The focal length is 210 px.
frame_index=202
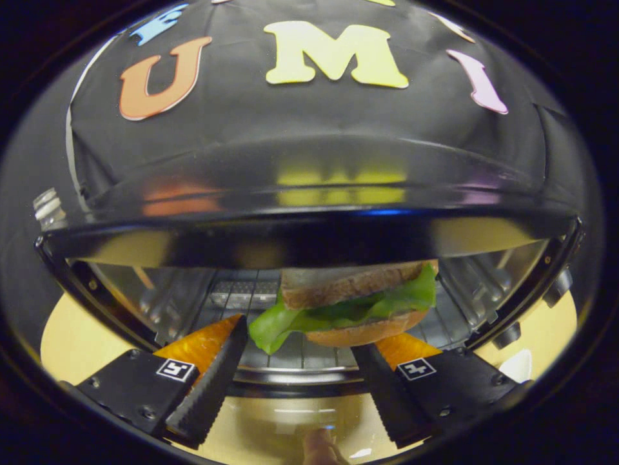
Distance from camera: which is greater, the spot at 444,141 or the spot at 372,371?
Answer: spot at 444,141
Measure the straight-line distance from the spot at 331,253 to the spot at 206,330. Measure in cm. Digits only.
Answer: 10.9
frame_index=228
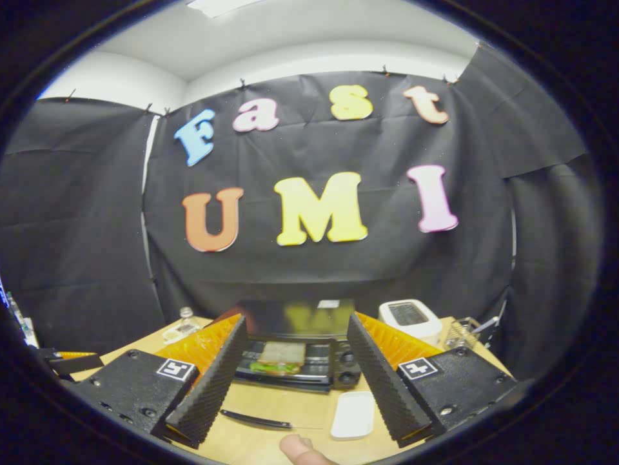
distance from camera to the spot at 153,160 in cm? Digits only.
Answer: 87.6
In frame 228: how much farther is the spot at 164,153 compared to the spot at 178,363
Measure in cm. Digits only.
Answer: 81.9
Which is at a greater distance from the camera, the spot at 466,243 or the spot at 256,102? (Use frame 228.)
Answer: spot at 256,102
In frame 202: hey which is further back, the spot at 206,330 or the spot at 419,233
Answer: spot at 206,330
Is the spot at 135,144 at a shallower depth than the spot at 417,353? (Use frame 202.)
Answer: No.
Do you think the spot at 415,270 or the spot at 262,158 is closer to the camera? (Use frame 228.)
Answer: spot at 415,270
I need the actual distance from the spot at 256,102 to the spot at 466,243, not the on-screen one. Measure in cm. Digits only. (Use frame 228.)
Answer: 121.4
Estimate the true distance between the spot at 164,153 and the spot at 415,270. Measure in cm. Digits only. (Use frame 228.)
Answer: 140.9
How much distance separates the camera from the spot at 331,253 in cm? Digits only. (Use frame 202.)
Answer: 6.8
